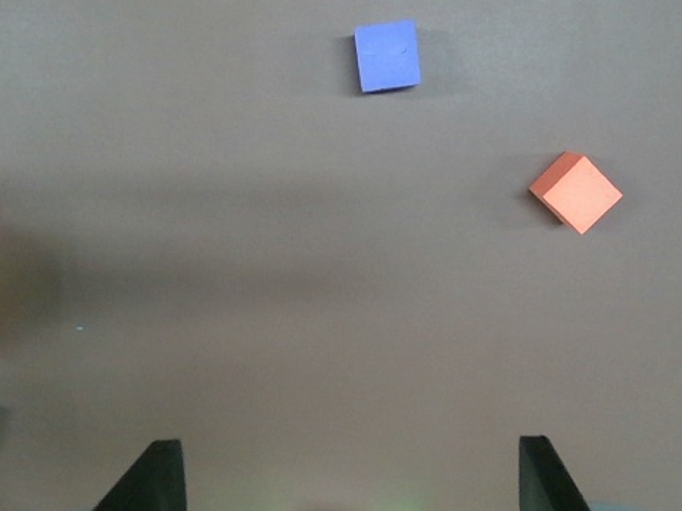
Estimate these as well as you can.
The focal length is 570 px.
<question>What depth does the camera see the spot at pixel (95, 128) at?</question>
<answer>63.8 centimeters.</answer>
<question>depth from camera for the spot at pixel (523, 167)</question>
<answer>62.0 centimeters.</answer>
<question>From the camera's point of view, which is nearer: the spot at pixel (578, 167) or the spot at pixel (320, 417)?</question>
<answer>The spot at pixel (578, 167).</answer>
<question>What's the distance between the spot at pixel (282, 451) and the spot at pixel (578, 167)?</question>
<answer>49.1 centimeters.</answer>
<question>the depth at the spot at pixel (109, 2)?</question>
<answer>60.3 centimeters.</answer>
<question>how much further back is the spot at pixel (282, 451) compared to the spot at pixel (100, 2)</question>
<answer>12.7 centimeters.</answer>
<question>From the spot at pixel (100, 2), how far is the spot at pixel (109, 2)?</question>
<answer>0.9 centimeters.</answer>
